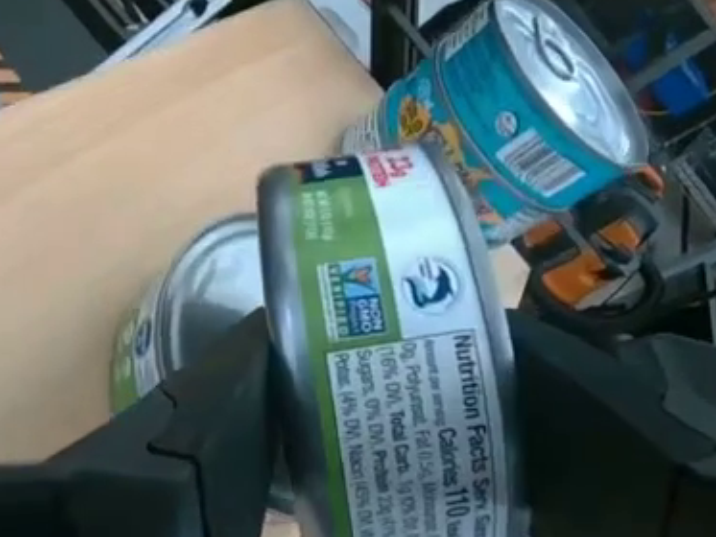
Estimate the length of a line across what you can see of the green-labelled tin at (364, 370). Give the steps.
True size ≈ 3.2 cm
Endpoints: (285, 381), (511, 350)
Size in the image = √((511 - 285)² + (381 - 350)²) = 228 px
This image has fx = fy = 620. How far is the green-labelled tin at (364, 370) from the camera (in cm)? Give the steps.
Distance from the camera = focal length · true size / size in the image = 620 · 3.2 / 228 = 8.7 cm
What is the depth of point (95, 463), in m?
0.056
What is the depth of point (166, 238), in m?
0.194
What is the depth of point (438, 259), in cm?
9.0
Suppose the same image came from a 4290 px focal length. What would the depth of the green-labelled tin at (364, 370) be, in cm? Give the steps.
Distance from the camera = focal length · true size / size in the image = 4290 · 3.2 / 228 = 60.2 cm
